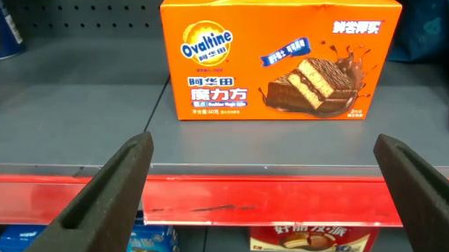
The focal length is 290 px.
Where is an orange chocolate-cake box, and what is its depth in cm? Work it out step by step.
Pixel: (278, 57)
Opposite edges: (168, 56), (384, 56)
Apparent size = 384 − 168 = 216 px
Physical size ≈ 18.4 cm
Depth = focal length × physical size / apparent size = 290 × 18.4 / 216 = 24.7 cm
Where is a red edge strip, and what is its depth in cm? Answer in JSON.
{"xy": [255, 200], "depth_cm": 23.1}
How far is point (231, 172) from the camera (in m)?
0.228
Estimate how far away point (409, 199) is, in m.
0.098
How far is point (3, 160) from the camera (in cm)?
22.8
